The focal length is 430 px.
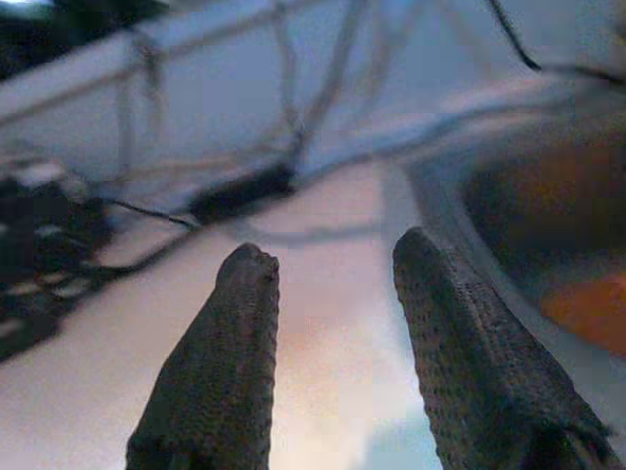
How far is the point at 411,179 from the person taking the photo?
1.391 ft

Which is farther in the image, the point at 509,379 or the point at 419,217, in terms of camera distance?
the point at 419,217

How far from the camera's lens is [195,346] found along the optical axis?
67 millimetres

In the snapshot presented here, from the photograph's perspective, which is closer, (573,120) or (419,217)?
(419,217)

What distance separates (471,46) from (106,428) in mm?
490

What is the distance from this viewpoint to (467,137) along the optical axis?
1.562ft

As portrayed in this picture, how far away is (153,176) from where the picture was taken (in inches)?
22.14

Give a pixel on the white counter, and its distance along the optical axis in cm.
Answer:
(315, 242), 36.8 cm

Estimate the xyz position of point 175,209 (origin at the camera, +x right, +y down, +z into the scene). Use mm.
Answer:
(-182, -33, 556)

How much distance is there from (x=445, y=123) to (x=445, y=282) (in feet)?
1.537

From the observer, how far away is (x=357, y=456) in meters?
0.172

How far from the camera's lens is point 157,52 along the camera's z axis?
49.0 centimetres

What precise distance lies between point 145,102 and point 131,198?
13.4 centimetres

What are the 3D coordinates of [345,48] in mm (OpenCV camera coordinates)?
(36, -208, 473)

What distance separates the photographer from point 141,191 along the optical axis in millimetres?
573

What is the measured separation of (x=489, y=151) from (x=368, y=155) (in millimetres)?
143

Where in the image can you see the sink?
(559,232)

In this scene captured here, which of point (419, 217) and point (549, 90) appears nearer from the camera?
point (419, 217)

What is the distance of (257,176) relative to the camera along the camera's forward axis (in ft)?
1.670
